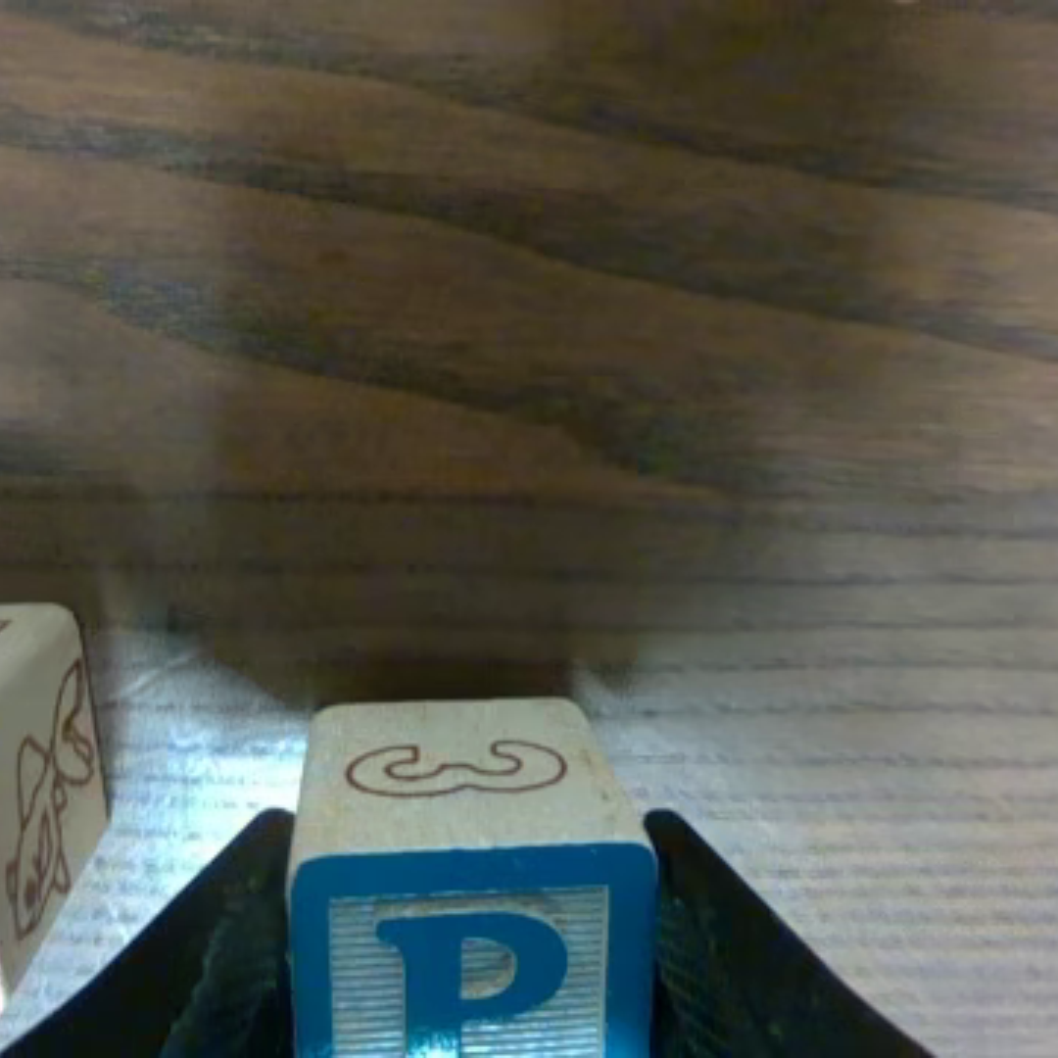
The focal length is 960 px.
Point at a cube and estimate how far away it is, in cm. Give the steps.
Position in the image: (471, 877)
Edges: (289, 878), (656, 878)
Apparent size = 656 − 289 = 367 px
Physical size ≈ 2.9 cm
Depth = focal length × physical size / apparent size = 960 × 2.9 / 367 = 7.6 cm
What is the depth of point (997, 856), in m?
0.120
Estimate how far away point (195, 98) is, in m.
0.094
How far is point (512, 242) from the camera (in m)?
0.099
